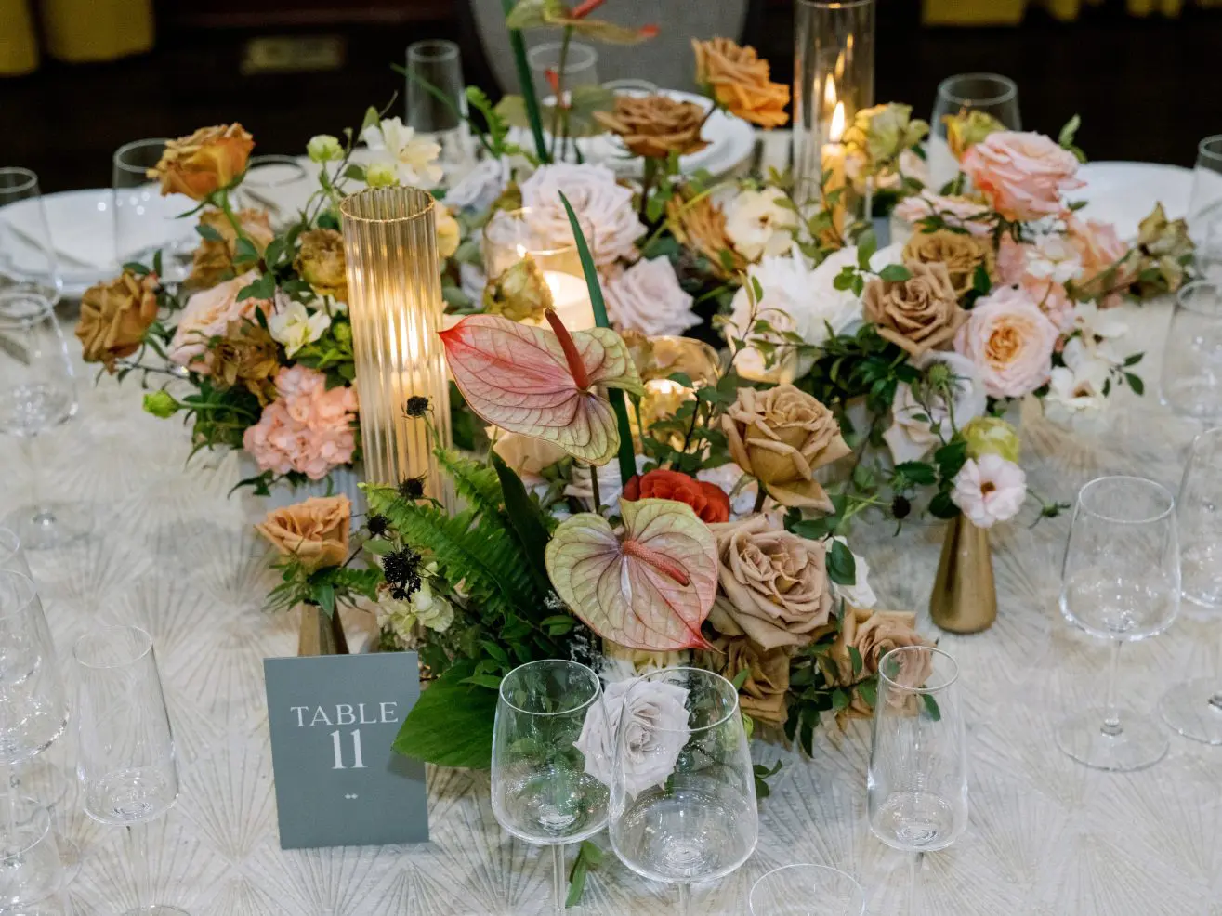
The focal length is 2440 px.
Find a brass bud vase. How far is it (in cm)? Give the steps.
Location: (965, 581)
Edge pixels: (963, 632), (965, 519)
Size in pixels = √((965 - 963)² + (632 - 519)²) = 113 px
Actual size ≈ 8.9 cm
Depth = focal length × actual size / size in pixels = 2440 × 8.9 / 113 = 192.2 cm
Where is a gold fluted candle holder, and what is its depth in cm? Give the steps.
Location: (396, 331)
Edge pixels: (387, 189), (427, 495)
Size in pixels = √((427 - 387)² + (495 - 189)²) = 309 px
Actual size ≈ 22.0 cm
Depth = focal length × actual size / size in pixels = 2440 × 22.0 / 309 = 173.7 cm
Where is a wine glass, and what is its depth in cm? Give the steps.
Location: (1120, 606)
Edge pixels: (1112, 769), (1127, 477)
Size in pixels = √((1127 - 1112)² + (769 - 477)²) = 292 px
Actual size ≈ 21.1 cm
Depth = focal length × actual size / size in pixels = 2440 × 21.1 / 292 = 176.3 cm
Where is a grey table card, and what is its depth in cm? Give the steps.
Location: (344, 750)
Edge pixels: (332, 655), (356, 845)
Size in pixels = √((356 - 332)² + (845 - 655)²) = 192 px
Actual size ≈ 13.4 cm
Depth = focal length × actual size / size in pixels = 2440 × 13.4 / 192 = 170.3 cm
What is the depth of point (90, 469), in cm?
218.9
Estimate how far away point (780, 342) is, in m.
1.959
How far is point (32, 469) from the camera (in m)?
2.140
